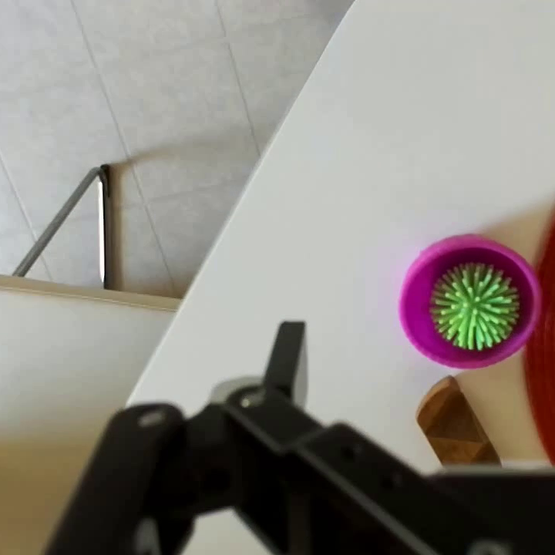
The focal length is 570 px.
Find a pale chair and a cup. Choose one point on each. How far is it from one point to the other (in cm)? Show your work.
Pale chair: pixel (45, 393), depth ≈ 60.9 cm
Cup: pixel (422, 332), depth ≈ 24.6 cm
Gap across the image ≈ 37.5 cm
Depth gap = 60.9 - 24.6 = 36.3 cm
Total distance = √(gap across the image² + depth gap²) = √(37.5² + 36.3²) = 52.2 cm
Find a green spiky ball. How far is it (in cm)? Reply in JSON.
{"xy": [475, 305], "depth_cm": 23.7}
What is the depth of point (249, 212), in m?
0.262
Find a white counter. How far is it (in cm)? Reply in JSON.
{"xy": [338, 185], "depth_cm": 25.3}
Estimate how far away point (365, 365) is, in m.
0.286
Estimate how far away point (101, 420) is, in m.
0.618
